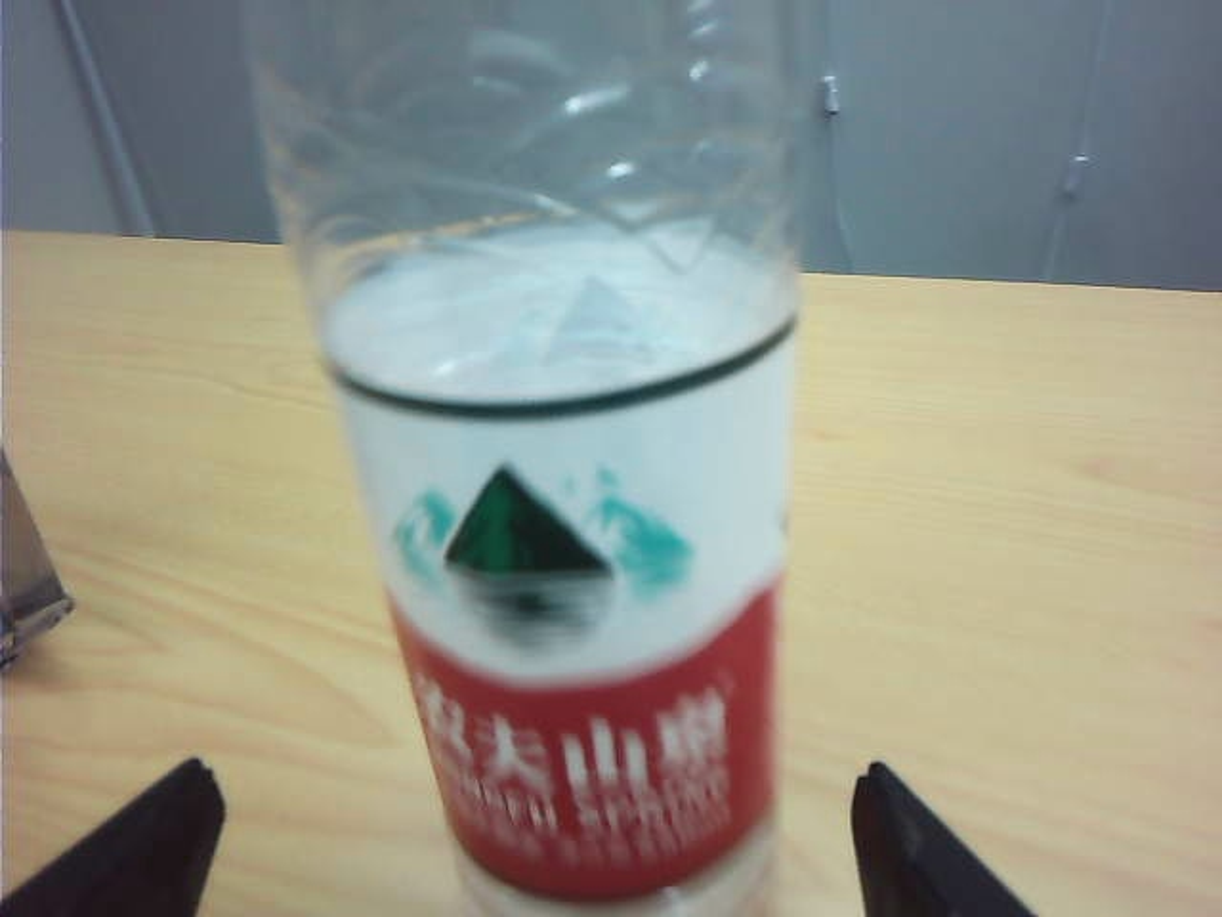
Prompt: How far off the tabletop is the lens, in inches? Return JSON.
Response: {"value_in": 6.6}

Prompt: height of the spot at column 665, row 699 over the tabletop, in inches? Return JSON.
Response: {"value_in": 3.1}

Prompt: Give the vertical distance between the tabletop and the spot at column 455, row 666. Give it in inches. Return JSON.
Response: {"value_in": 3.4}

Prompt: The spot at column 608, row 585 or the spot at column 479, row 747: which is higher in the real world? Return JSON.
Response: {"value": "spot at column 608, row 585"}

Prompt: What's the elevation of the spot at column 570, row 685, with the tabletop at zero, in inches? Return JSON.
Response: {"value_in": 3.4}

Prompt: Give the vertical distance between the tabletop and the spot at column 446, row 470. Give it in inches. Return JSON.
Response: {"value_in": 4.7}

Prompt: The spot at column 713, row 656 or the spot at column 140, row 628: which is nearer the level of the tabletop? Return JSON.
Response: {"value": "spot at column 140, row 628"}

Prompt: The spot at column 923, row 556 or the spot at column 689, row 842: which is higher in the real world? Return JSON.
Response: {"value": "spot at column 689, row 842"}

